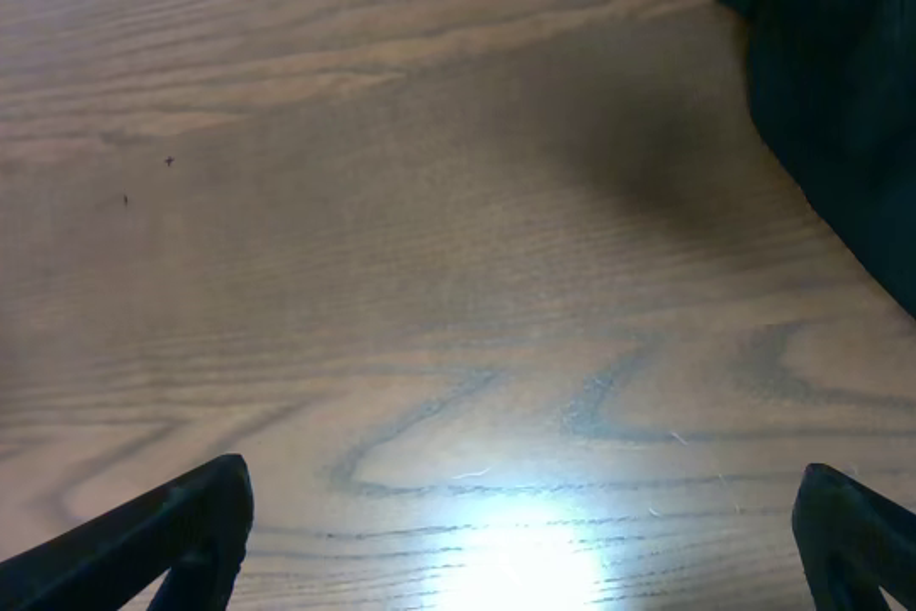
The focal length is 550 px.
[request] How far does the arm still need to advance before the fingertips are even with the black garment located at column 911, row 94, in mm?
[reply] 201 millimeters
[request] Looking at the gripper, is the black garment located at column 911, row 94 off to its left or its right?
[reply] Right
